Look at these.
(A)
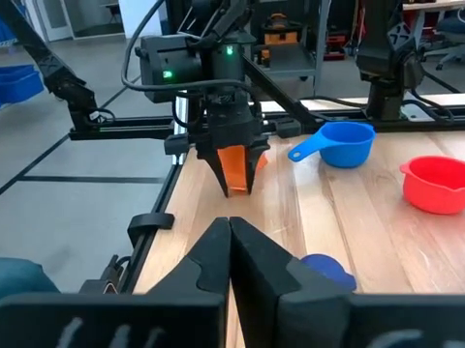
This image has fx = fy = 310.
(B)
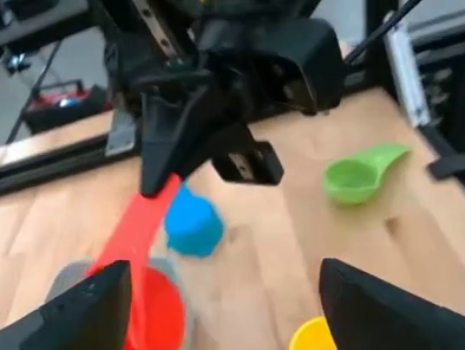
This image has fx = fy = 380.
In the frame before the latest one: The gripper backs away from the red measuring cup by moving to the left.
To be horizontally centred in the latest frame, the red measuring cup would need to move right.
